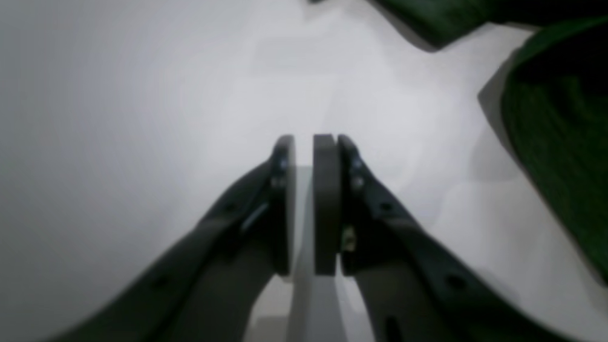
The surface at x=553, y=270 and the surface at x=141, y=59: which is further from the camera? The surface at x=141, y=59 is the farther one.
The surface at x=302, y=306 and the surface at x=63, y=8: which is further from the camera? The surface at x=63, y=8 is the farther one.
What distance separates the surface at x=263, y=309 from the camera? Depth: 5.3 inches.
